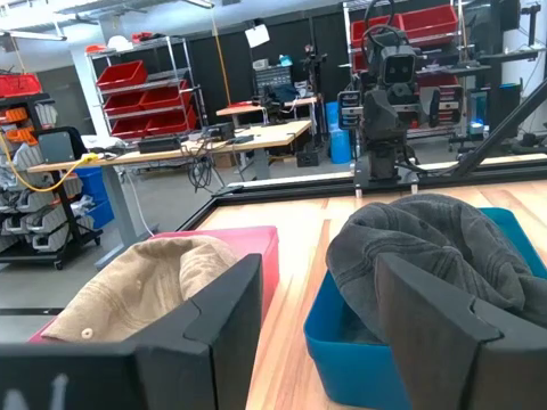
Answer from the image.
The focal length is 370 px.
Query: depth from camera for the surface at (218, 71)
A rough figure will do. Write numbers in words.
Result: four hundred twenty-seven centimetres
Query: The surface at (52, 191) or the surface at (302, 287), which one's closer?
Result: the surface at (302, 287)
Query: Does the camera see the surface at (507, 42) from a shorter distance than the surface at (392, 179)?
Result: no
